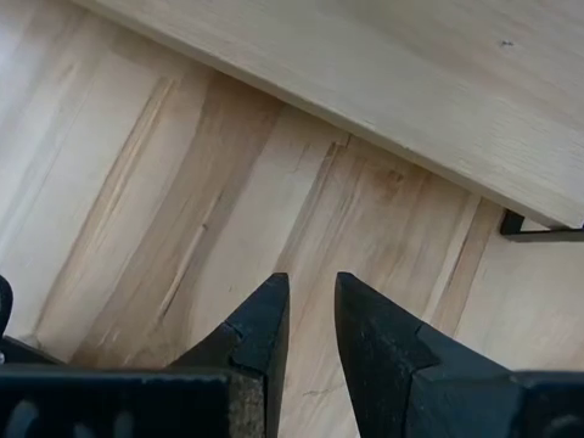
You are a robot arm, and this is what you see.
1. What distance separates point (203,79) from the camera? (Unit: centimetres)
21.4 cm
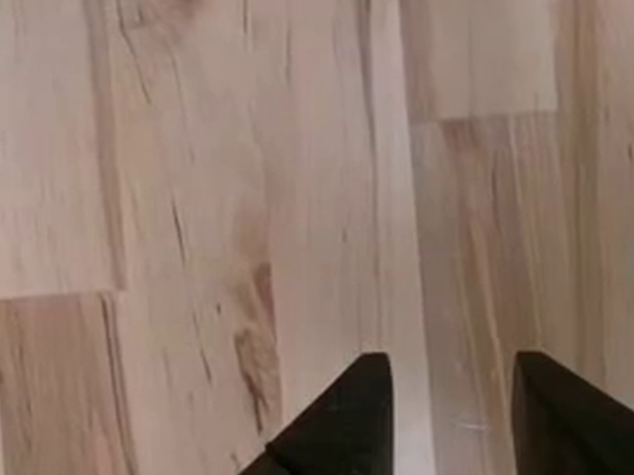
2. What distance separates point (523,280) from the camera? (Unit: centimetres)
22.3 cm
